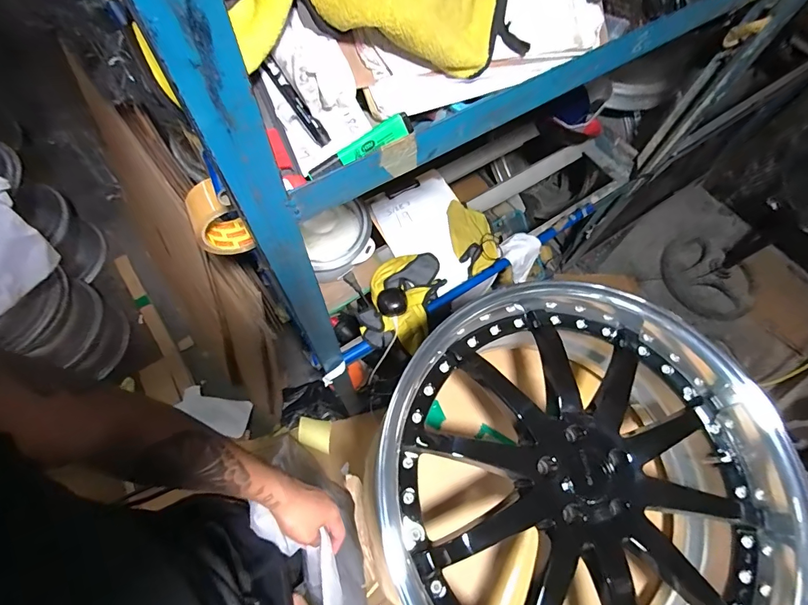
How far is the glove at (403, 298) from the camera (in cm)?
91.3
